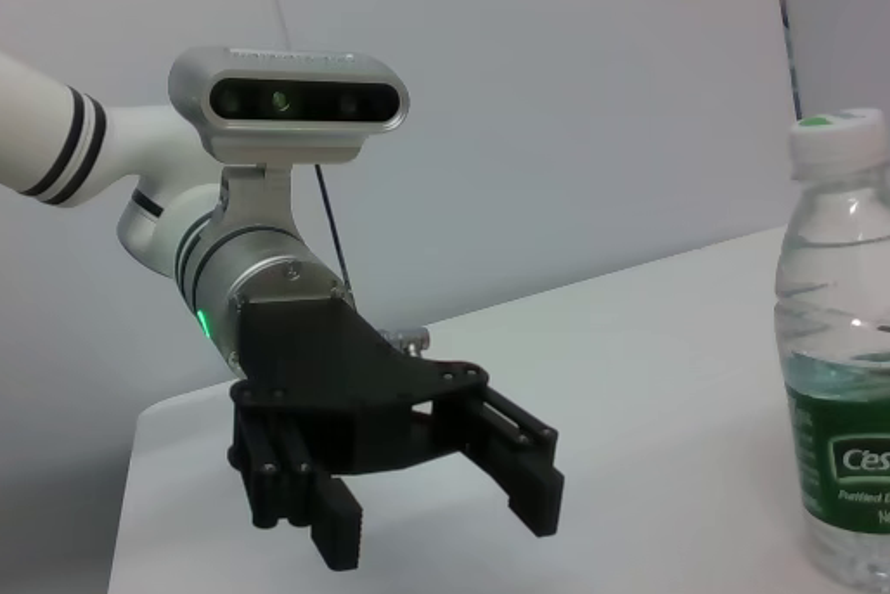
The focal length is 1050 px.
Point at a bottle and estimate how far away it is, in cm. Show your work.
Position in the image: (857, 414)
Edge pixels: (848, 109), (848, 586)
Size in the image = 586 − 109 = 477 px
Physical size ≈ 18.0 cm
Depth = focal length × physical size ÷ size in the image = 1050 × 18.0 ÷ 477 = 39.6 cm
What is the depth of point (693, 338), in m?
0.702
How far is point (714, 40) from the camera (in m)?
0.873
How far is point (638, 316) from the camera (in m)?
0.770
